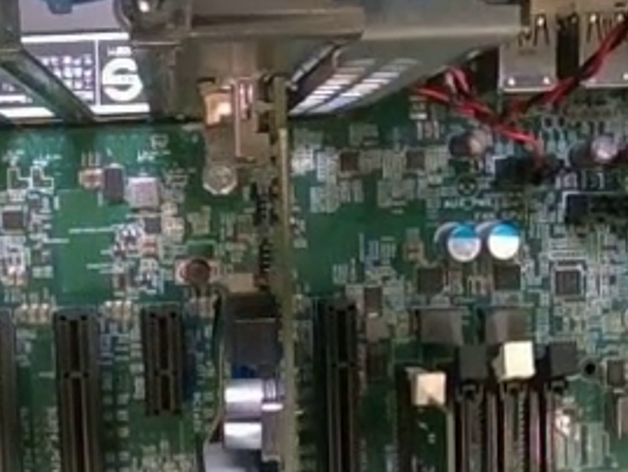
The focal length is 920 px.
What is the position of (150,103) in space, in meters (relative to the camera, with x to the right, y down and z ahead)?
(-0.035, -0.028, 0.194)

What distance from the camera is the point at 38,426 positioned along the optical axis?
21.3 centimetres

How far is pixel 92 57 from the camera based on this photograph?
0.695 feet

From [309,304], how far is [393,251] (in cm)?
2.4

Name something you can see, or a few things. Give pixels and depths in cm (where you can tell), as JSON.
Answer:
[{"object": "gpu", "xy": [239, 403]}, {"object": "green motherboard", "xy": [59, 234], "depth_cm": 21.2}]

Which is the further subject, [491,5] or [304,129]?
[304,129]

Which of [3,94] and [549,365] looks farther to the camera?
[549,365]

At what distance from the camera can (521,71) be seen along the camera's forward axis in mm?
210

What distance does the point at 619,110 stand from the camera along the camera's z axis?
9.02 inches

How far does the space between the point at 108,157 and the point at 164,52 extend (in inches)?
3.95

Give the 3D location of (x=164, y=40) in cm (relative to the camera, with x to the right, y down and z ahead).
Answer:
(-1.8, -2.3, 10.9)

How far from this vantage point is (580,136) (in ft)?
0.75

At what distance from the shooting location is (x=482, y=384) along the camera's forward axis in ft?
0.71

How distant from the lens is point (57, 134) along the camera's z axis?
0.21 metres

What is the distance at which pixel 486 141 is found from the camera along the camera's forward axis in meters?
0.22

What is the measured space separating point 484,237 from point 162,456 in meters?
0.09

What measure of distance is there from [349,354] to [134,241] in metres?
0.06
